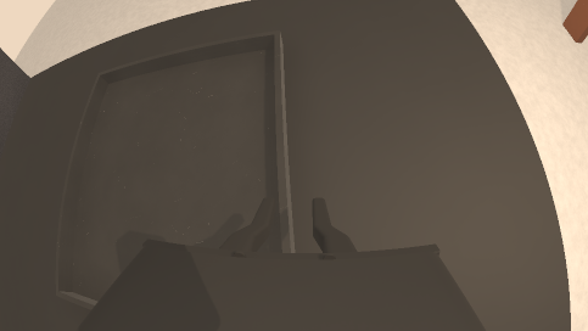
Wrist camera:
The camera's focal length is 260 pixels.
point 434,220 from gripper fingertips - 124 millimeters.
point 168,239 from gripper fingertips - 135 millimeters.
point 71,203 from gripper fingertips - 272 millimeters.
